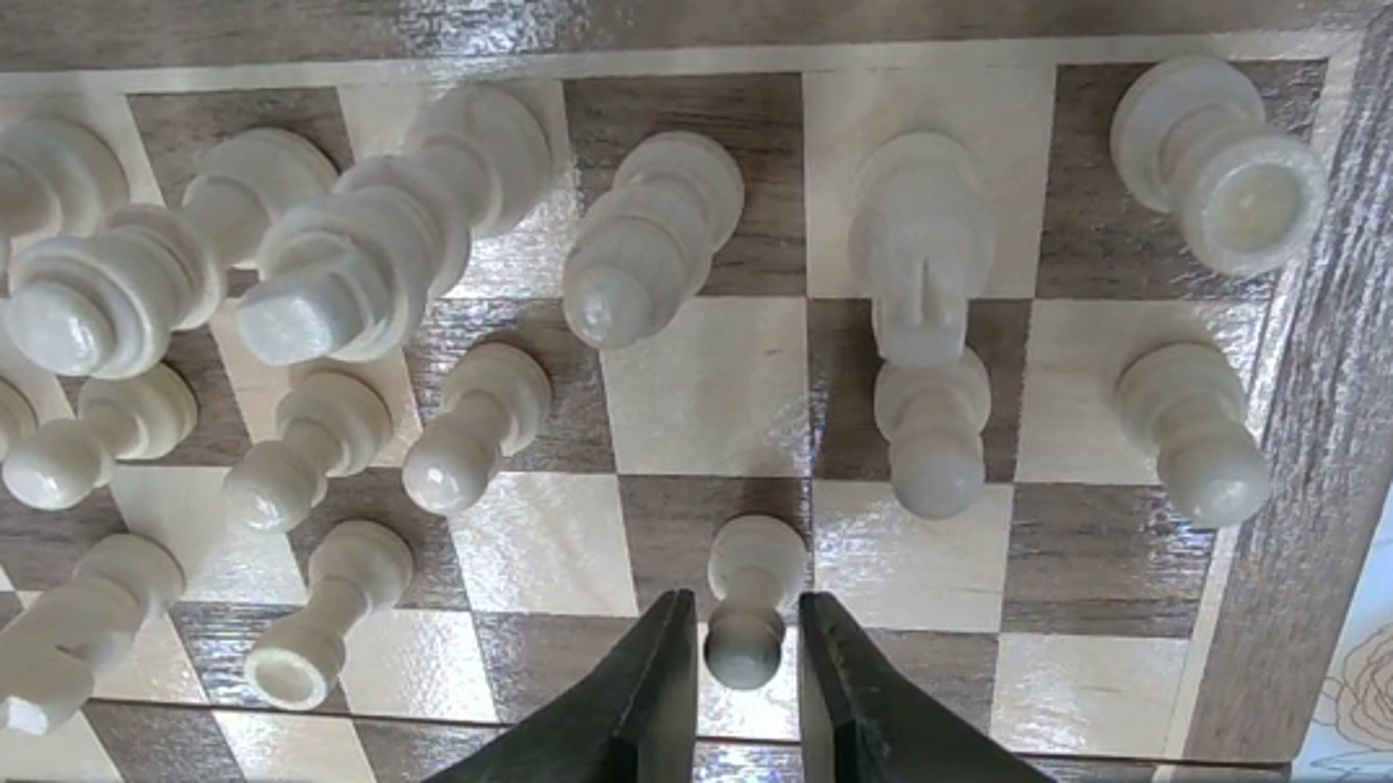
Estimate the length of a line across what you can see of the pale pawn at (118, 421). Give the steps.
Physical size ≈ 2.8 cm
Edge pixels: (6, 485), (185, 385)
Size in the image = √((185 − 6)² + (485 − 385)²) = 205 px
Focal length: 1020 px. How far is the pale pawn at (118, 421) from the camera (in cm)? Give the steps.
Depth = focal length × physical size ÷ size in the image = 1020 × 2.8 ÷ 205 = 13.9 cm
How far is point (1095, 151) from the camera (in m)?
0.126
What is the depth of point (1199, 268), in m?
0.132
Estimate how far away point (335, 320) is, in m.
0.090
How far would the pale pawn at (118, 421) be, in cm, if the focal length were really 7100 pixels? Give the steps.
Depth = focal length × physical size ÷ size in the image = 7100 × 2.8 ÷ 205 = 97.0 cm
